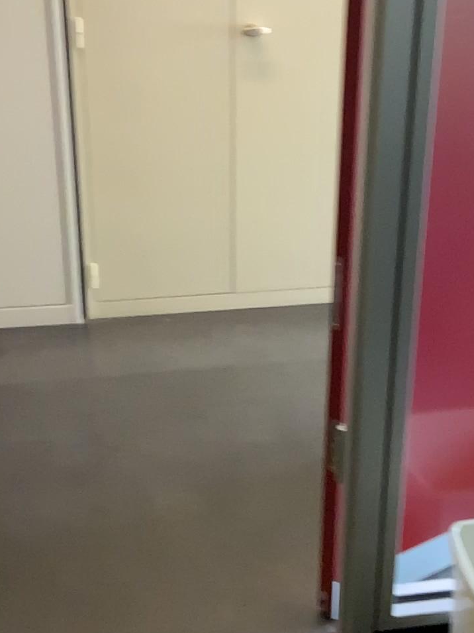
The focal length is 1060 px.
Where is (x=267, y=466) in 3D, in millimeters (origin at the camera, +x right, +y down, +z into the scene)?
(81, 392, 2792)

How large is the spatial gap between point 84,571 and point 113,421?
651 mm

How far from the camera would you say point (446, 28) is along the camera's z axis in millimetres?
1883

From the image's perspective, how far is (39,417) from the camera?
3001 mm

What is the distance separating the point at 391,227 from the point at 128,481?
1215mm

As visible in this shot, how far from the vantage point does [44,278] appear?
11.5ft

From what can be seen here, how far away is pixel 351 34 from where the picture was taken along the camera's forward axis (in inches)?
66.0

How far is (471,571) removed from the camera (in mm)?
2105

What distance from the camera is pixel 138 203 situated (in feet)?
11.4

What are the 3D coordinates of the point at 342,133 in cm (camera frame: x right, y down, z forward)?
(17, -30, 175)

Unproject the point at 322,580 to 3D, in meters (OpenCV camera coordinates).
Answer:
(0.18, 0.55, 2.22)

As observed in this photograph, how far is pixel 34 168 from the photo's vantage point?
332cm

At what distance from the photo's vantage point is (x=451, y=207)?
205 centimetres

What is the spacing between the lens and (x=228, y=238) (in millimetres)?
3580
